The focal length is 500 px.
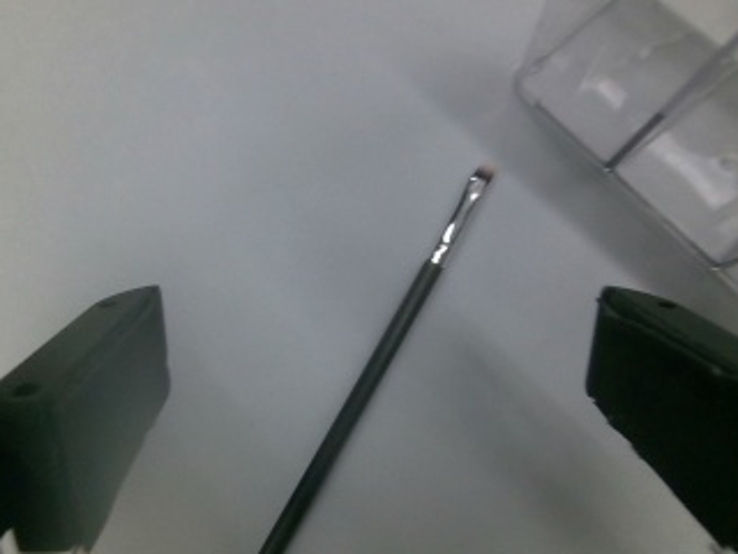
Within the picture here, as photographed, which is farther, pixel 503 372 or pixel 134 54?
pixel 134 54

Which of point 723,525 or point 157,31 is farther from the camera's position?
point 157,31

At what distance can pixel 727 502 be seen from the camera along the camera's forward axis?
0.233 feet

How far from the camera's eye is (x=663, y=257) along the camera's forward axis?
0.152m

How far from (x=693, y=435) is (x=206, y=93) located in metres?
0.162

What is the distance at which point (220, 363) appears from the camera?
0.147 meters

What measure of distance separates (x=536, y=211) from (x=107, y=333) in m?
0.126

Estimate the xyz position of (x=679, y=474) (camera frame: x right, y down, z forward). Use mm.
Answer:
(47, 30, 80)

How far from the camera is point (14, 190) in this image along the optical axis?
16.0 centimetres

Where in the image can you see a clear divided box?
[676, 114]

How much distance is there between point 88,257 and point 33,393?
0.354 ft

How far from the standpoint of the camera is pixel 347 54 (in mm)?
170

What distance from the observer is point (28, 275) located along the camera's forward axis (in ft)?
0.504

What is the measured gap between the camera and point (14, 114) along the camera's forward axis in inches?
6.58

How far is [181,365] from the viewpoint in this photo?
0.481ft

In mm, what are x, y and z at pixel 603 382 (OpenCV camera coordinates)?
(43, 20, 97)

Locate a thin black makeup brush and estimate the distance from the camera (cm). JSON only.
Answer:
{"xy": [388, 347], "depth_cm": 14.5}

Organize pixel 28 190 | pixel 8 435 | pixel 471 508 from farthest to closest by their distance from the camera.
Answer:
1. pixel 28 190
2. pixel 471 508
3. pixel 8 435

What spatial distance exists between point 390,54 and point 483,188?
0.057 m
